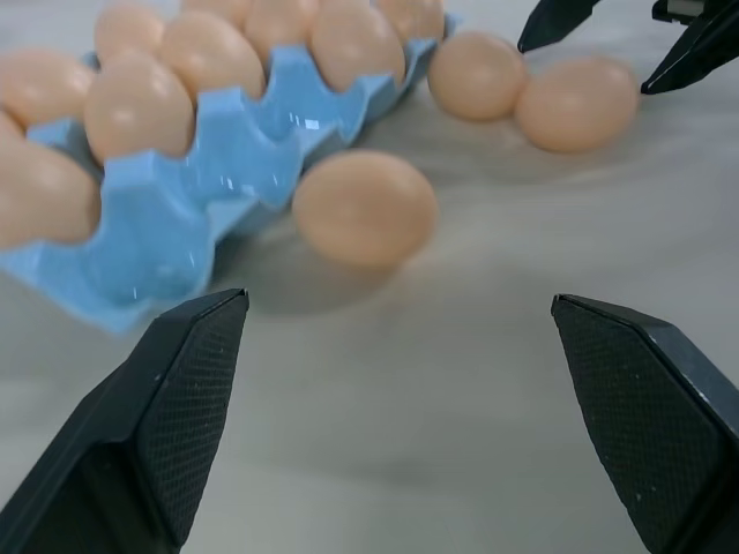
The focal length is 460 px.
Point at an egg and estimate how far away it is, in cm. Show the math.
Pixel: (365, 208)
Edge pixels: (296, 193), (434, 224)
Size in pixels = sqrt((434 - 296)^2 + (224 - 193)^2) = 141 px
Real size ≈ 4.8 cm
Distance = focal length * real size / size in pixels = 460 * 4.8 / 141 = 15.7 cm
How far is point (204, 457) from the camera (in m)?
0.075
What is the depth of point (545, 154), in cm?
20.4
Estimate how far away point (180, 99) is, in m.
0.174
